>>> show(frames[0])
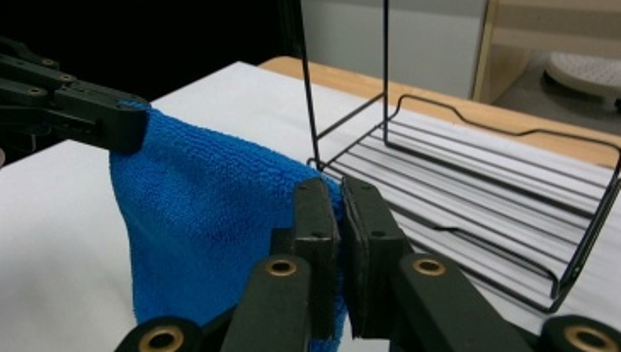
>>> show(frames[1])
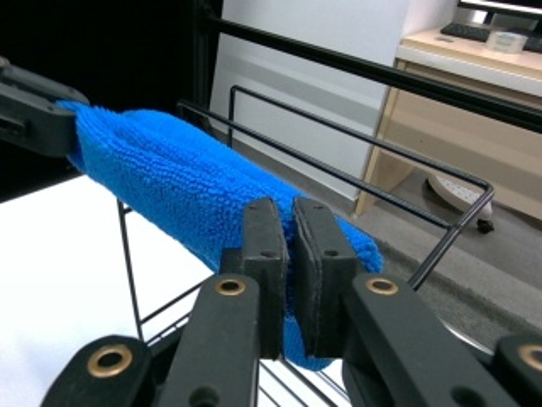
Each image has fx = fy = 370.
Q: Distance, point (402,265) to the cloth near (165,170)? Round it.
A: about 141 centimetres
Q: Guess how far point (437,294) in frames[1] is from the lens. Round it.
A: about 133 centimetres
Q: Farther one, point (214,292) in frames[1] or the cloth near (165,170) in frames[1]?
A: the cloth near (165,170) in frames[1]
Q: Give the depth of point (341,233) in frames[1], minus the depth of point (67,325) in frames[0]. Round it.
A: -18 centimetres
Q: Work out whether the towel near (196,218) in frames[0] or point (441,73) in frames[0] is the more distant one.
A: point (441,73) in frames[0]
